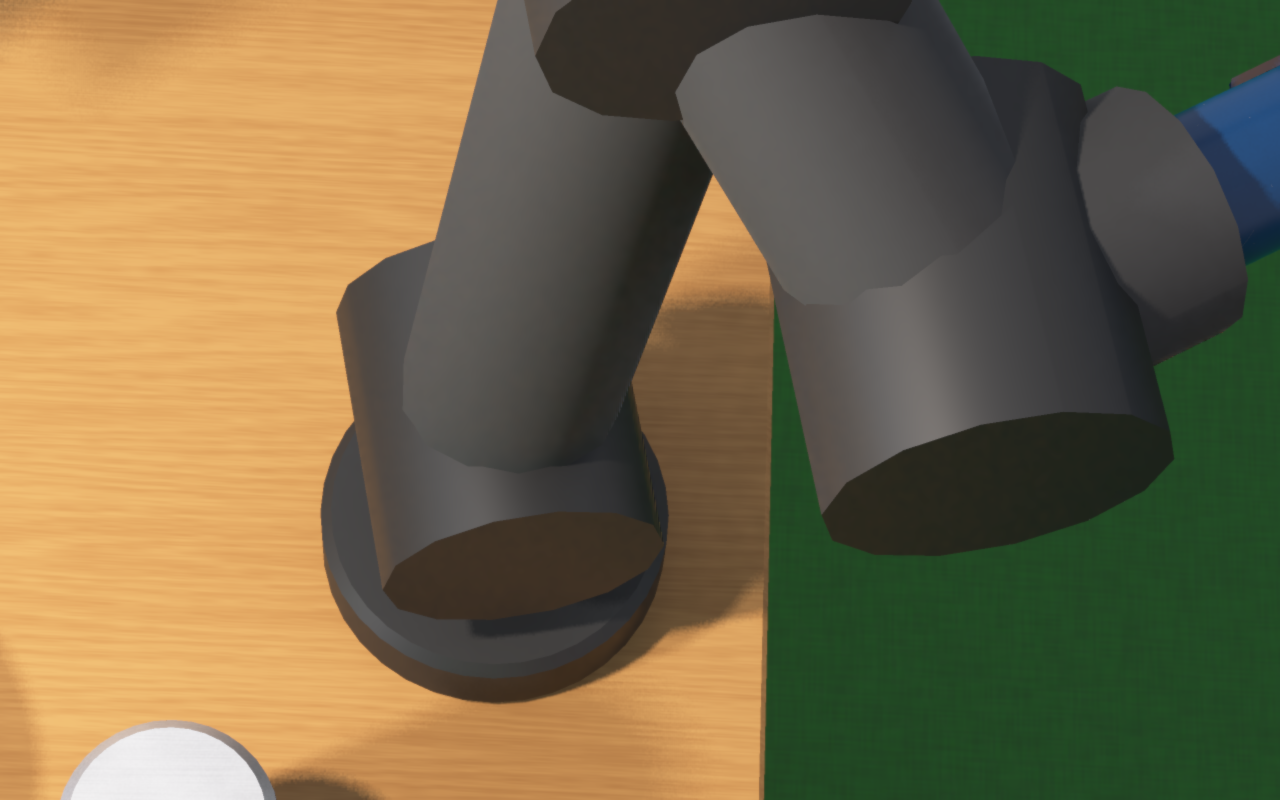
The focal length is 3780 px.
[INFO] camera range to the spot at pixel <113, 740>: 4.2ft.
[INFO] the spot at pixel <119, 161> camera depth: 4.8ft.
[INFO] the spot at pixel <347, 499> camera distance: 4.5ft.
